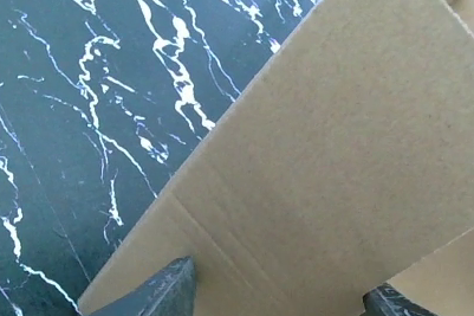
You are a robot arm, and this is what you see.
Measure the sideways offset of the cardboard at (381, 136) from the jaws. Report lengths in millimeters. right: 25 mm
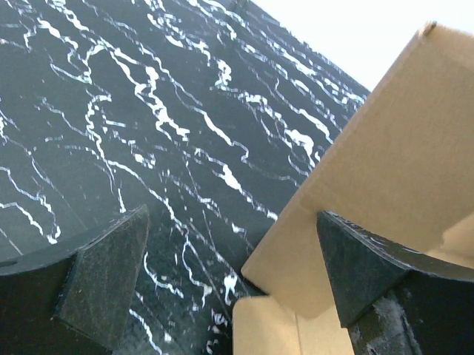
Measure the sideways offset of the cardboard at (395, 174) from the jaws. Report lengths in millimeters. right: 75 mm
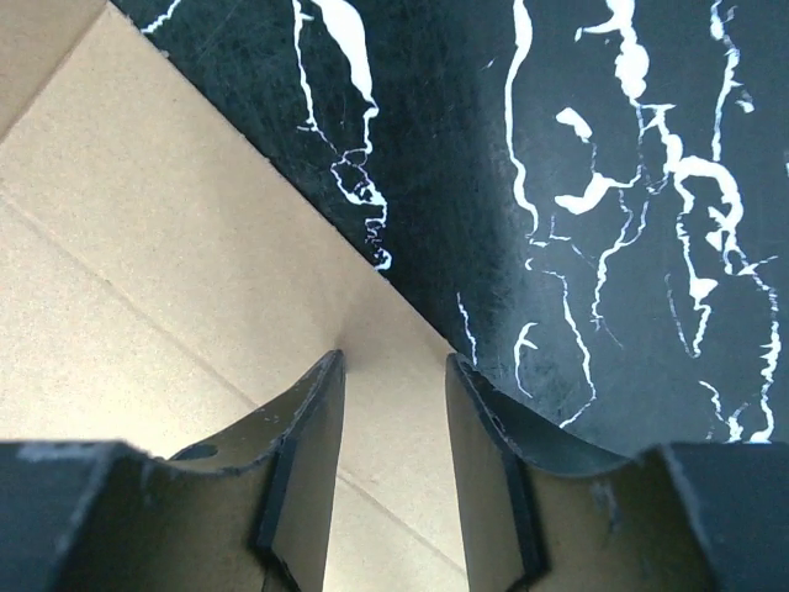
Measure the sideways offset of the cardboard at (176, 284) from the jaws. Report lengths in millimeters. left: 64 mm
